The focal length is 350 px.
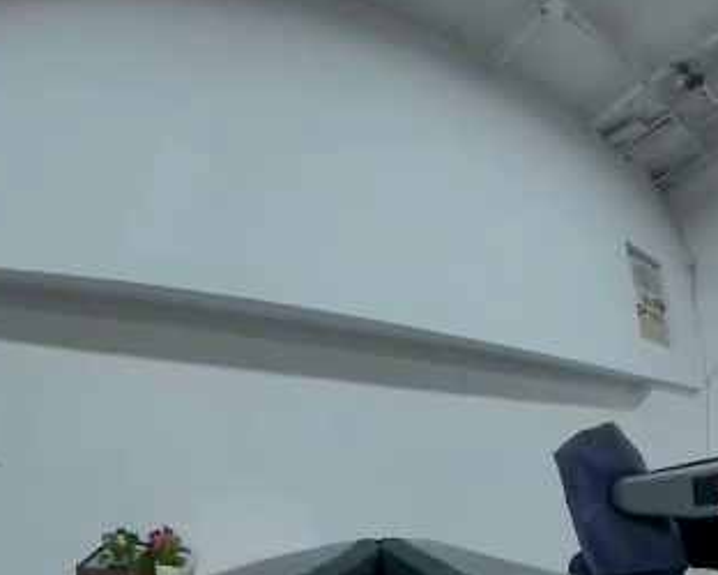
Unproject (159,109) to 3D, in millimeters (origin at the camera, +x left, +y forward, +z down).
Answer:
(593, 975, -563)

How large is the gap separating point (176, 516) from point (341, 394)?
22.71 inches

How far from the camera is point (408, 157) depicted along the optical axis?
120.6 centimetres

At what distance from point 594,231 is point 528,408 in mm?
938

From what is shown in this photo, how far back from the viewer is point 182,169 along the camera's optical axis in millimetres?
924

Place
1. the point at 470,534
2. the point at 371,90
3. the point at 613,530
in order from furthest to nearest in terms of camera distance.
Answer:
the point at 371,90
the point at 470,534
the point at 613,530

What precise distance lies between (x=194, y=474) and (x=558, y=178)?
186.0 centimetres

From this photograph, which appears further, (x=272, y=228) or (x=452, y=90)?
(x=452, y=90)

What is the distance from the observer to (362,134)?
117.8cm

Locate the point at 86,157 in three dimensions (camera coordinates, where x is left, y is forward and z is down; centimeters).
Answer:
(74.7, 84.8, -39.7)

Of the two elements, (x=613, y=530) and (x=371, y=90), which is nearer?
(x=613, y=530)

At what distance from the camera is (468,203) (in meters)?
1.225

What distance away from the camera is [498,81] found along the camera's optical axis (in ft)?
5.473

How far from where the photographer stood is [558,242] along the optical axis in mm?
1344

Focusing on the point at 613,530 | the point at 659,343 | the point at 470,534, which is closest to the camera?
the point at 613,530

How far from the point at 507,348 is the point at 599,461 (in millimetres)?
920

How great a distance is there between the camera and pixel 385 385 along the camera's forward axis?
1.042 metres

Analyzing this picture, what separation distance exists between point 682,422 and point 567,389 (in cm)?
124.2

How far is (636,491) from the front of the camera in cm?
17.7

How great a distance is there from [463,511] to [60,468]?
4.019ft

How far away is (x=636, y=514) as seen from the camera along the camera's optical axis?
0.172 metres

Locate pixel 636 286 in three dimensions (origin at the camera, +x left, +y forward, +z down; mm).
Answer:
(-1425, 1523, -75)

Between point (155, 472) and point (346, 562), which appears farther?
point (155, 472)
